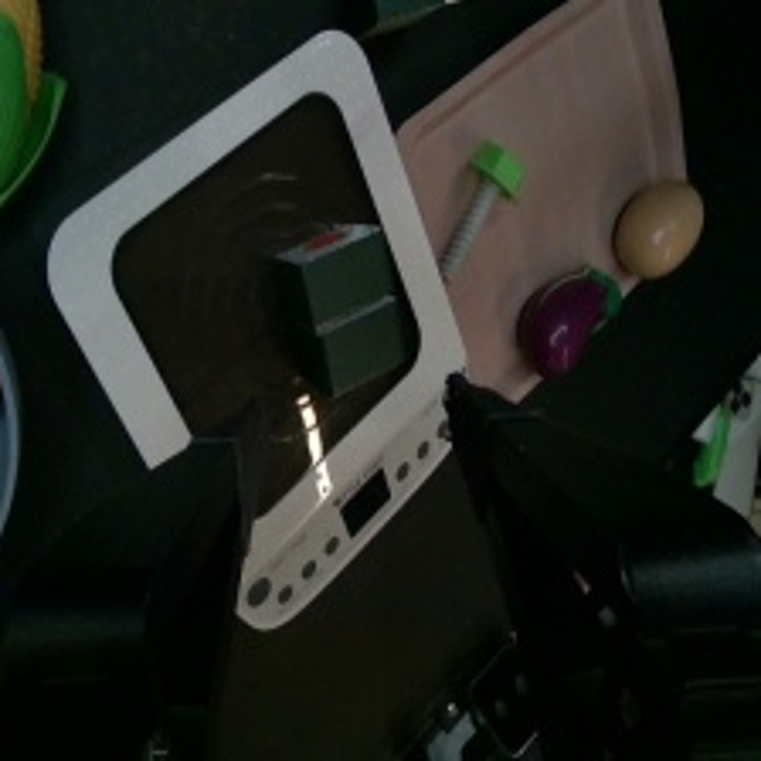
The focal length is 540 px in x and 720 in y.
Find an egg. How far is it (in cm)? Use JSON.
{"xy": [660, 222], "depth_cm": 32.9}
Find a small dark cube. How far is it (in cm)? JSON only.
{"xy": [344, 300], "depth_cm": 21.6}
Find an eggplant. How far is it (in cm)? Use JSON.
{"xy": [569, 321], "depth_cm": 30.5}
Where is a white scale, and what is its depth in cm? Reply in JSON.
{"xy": [225, 266], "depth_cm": 23.0}
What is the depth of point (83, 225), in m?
0.20
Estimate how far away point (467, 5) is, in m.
0.29
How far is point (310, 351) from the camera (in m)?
0.23
